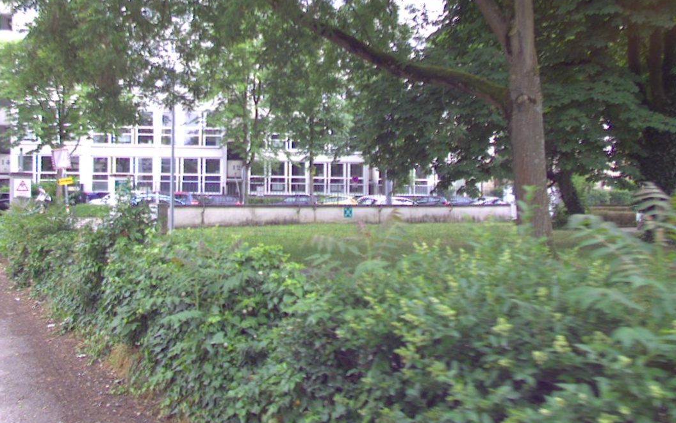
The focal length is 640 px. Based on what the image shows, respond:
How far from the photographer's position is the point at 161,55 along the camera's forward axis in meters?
14.4

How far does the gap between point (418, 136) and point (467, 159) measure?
1307 millimetres

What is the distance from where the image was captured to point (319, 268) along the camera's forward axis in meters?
10.6

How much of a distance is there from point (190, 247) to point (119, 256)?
120 cm

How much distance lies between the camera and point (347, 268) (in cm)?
1015

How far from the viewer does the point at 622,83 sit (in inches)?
541

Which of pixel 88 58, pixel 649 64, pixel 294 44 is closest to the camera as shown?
pixel 88 58

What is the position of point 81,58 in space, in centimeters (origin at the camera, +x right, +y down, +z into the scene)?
(-306, -177, 723)

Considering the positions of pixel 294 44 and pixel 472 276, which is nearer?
pixel 472 276

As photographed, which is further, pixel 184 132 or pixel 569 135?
pixel 184 132

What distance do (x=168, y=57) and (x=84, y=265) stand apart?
9122 millimetres

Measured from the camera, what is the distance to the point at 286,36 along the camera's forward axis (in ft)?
31.3

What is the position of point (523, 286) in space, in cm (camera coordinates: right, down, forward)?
(221, 87, 819)

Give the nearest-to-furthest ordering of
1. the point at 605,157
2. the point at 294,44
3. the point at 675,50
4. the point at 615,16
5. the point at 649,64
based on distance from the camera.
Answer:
the point at 294,44, the point at 605,157, the point at 615,16, the point at 675,50, the point at 649,64

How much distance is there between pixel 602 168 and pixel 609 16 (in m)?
3.55

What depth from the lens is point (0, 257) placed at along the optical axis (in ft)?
38.2

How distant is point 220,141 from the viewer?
150ft

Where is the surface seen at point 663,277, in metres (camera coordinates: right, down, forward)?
(4.39, 0.86, 9.45)

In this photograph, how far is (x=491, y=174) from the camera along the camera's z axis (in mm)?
17032

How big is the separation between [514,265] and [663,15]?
673 cm

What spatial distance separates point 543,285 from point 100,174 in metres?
46.8

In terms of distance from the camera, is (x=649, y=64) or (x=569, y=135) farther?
(x=649, y=64)

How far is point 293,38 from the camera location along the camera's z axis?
10.1 m
